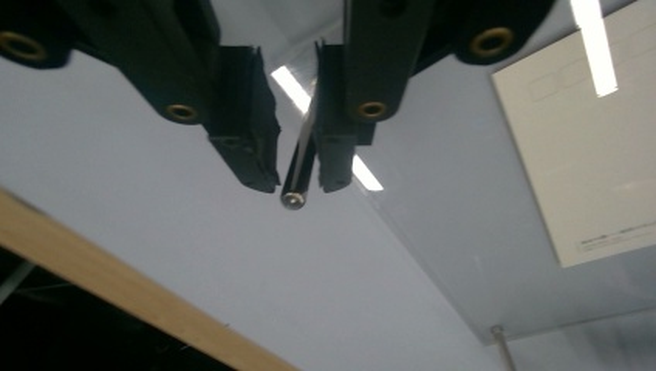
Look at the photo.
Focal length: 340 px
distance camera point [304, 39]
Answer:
around 12.4 cm
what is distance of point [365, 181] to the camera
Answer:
around 16.4 cm
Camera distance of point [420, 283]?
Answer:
around 21.4 cm
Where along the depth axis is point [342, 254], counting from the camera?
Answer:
around 20.1 cm
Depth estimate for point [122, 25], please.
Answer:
around 4.9 cm
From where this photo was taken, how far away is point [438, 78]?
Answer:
around 12.9 cm
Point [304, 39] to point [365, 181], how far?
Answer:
around 7.1 cm
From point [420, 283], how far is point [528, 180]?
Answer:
around 9.4 cm
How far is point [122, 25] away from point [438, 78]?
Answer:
around 10.9 cm
